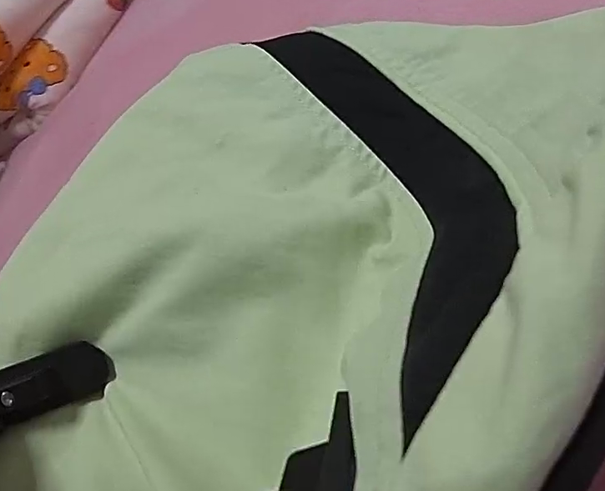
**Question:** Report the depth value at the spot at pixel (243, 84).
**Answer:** 24.6 cm

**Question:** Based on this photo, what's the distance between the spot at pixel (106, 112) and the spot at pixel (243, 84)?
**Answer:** 54.0 cm

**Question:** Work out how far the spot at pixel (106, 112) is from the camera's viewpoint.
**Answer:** 70.2 cm

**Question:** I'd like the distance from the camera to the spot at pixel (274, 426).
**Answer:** 15.9 cm

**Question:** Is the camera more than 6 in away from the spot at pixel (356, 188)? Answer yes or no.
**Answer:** yes

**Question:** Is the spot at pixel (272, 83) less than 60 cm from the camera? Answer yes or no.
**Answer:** yes

